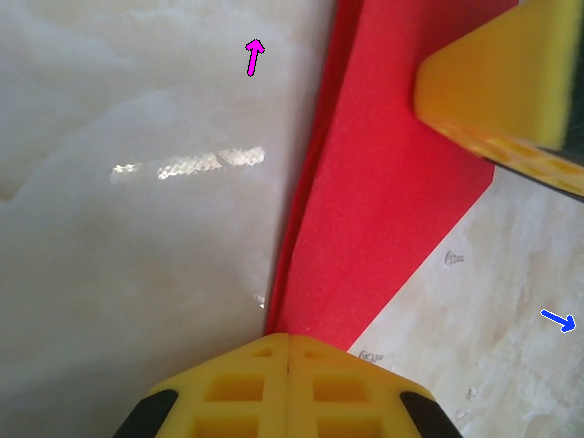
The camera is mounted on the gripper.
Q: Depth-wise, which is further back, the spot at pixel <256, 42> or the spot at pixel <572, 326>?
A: spot at pixel <572, 326>
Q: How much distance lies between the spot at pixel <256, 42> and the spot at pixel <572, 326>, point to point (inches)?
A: 10.7
